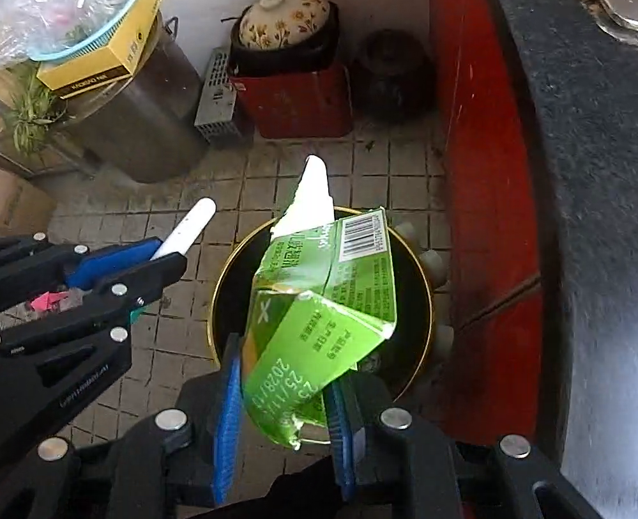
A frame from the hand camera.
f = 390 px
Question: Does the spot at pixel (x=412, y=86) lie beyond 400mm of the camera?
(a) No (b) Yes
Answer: (b)

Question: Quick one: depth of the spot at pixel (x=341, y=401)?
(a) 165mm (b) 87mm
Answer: (b)

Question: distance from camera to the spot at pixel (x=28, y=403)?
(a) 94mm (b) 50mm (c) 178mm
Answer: (a)

